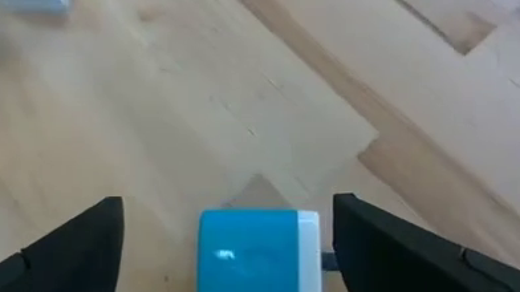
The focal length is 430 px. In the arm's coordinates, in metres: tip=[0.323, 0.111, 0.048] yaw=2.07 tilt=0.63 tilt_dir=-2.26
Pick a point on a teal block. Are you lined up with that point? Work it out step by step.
Teal block: pixel (259, 260)
Spot straight below the gripper: (257, 225)
Gap right in the image ≈ 0.000 m
Gap up in the image ≈ -0.010 m
Image right, in the arm's axes = (cos(yaw), sin(yaw)) = (cos(2.07), sin(2.07)) = (-0.479, 0.878)
Image up, in the arm's axes = (-sin(yaw), cos(yaw)) = (-0.878, -0.479)
Move = gap right × image right + gap up × image up = 0.000 × (-0.479, 0.878) + (-0.010) × (-0.878, -0.479) = (0.009, 0.005) m
Target = tip + move = (0.323, 0.111) + (0.009, 0.005) = (0.332, 0.116) m
Length of the move = √(0.009² + 0.005²) = 0.010 m
Lined up (within 0.02 m)? 0.010 < 0.02, so yes
